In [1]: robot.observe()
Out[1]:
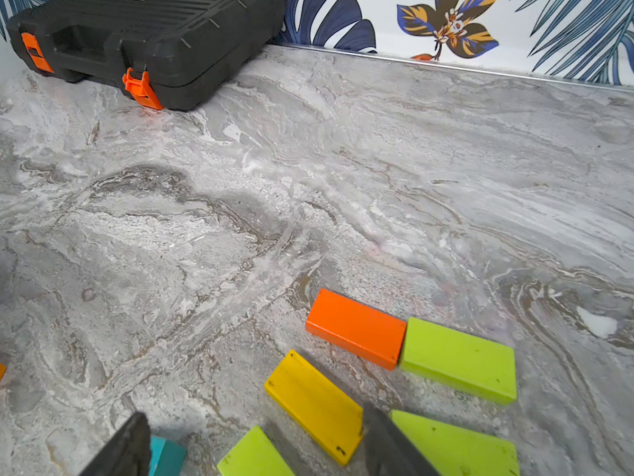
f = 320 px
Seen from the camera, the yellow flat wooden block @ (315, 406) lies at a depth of 18.9 centimeters.
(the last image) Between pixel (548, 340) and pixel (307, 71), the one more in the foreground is pixel (548, 340).
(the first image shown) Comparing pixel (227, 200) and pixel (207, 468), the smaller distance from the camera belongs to pixel (207, 468).
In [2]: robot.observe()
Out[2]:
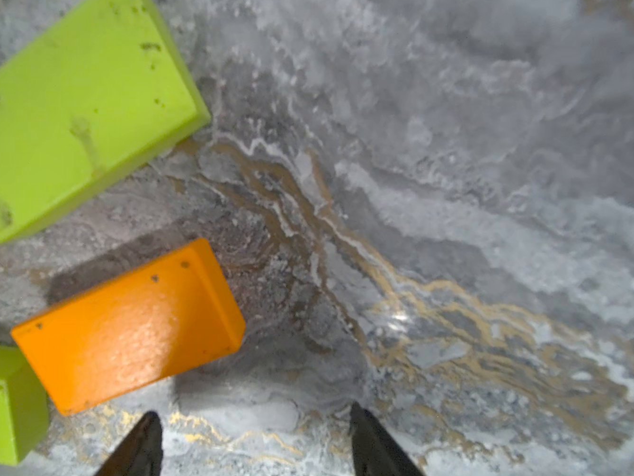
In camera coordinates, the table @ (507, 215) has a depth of 9.7 centimeters.
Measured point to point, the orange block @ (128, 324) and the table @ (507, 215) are 10.4 centimeters apart.
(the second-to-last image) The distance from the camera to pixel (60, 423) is 17.8 centimeters.
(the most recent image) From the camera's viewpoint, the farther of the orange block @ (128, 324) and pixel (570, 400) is pixel (570, 400).
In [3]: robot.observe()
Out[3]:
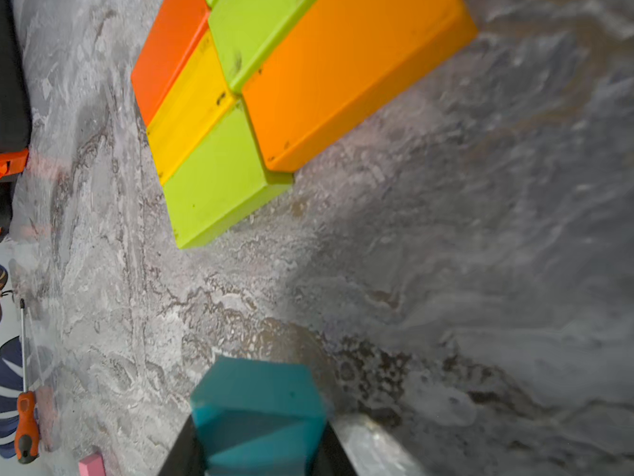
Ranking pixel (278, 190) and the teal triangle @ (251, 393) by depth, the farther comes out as pixel (278, 190).
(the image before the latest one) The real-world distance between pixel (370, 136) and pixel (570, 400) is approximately 9.7 centimeters.
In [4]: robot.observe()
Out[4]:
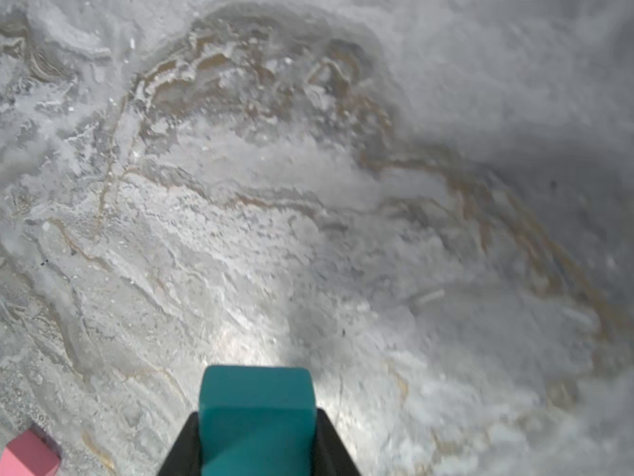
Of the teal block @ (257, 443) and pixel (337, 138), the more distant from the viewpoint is pixel (337, 138).
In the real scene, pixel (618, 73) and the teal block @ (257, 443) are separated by 15.6 centimeters, point to point.
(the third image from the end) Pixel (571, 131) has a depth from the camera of 9.4 centimeters.
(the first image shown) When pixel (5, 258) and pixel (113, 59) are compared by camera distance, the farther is pixel (113, 59).
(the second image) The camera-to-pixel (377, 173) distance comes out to 9.1 centimeters.
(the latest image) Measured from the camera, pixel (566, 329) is 13.4 centimeters away.
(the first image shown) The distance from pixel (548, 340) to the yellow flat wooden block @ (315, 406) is 16.5 centimeters.
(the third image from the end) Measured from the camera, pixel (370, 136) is 8.8 centimeters away.
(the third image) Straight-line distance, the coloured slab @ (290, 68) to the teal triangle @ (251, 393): 8.7 centimeters.
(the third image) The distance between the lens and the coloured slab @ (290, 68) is 9.6 centimeters.
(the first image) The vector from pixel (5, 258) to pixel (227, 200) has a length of 21.6 centimeters.
